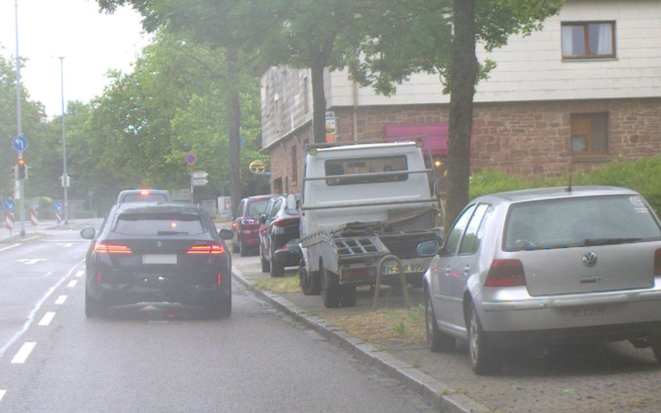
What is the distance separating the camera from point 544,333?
1639 centimetres

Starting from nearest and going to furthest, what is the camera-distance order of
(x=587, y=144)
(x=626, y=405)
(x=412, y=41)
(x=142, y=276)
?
(x=626, y=405), (x=142, y=276), (x=412, y=41), (x=587, y=144)

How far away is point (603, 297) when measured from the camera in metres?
16.5

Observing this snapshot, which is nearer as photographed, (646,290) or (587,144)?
(646,290)

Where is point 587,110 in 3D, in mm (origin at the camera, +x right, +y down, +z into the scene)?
(7129, -2649, 59675)

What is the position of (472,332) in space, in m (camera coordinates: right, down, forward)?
(1.09, 0.96, 16.44)

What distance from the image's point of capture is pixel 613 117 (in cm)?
5994

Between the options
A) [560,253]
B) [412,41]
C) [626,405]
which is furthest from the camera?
[412,41]

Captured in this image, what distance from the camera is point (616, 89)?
5947cm

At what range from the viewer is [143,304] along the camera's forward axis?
89.9 ft

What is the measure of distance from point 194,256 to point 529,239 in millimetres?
10471

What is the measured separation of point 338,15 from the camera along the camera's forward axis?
108ft

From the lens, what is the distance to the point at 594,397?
50.2 ft

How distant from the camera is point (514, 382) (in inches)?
646

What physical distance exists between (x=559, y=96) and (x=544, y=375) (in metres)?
42.9

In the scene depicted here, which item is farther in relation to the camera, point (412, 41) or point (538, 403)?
point (412, 41)

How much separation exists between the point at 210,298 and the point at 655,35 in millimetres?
35160

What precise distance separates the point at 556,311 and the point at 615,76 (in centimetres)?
4377

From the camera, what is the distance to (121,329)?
25.5 metres

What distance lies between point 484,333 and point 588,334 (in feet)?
4.02

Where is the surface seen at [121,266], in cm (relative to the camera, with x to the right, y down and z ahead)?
(-260, 75, 2651)

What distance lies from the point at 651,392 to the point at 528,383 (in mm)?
1246

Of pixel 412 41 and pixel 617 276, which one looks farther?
pixel 412 41
